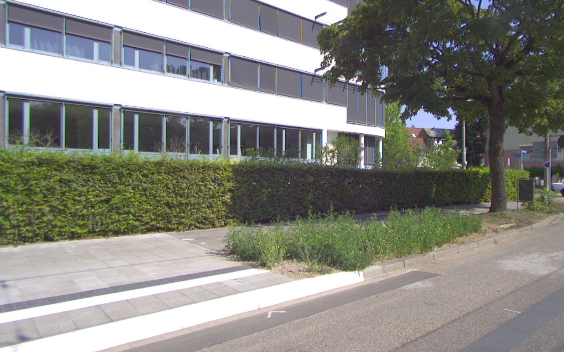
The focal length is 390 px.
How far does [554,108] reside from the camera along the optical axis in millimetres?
13861

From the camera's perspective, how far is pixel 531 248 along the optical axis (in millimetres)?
8142

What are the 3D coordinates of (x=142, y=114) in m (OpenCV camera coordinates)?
(-6.86, -2.92, 19.44)

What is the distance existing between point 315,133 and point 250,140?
4.80 meters

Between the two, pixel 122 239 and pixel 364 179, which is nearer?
pixel 122 239

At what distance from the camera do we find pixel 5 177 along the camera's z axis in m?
7.33

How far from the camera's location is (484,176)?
19.4 metres

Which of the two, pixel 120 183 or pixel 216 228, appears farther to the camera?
pixel 216 228

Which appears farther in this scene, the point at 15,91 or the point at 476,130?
the point at 476,130

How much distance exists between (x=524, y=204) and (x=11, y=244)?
18064mm

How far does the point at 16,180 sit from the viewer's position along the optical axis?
7.41m

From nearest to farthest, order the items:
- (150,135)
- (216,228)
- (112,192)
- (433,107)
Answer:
(112,192) → (216,228) → (433,107) → (150,135)

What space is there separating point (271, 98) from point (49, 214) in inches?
578

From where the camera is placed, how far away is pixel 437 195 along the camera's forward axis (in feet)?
56.0

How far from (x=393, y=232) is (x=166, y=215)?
5221 mm

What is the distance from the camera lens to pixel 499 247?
8.54 metres

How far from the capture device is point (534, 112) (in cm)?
1391

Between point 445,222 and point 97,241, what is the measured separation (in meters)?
7.54

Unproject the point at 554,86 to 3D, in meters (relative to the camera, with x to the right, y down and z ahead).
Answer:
(9.60, -3.02, 13.59)

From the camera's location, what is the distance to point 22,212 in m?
7.55

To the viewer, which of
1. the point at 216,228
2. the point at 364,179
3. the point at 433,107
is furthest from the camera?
the point at 364,179

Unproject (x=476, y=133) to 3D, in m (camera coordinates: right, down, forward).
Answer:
(28.77, -6.06, 57.30)

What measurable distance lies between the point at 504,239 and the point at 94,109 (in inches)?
693
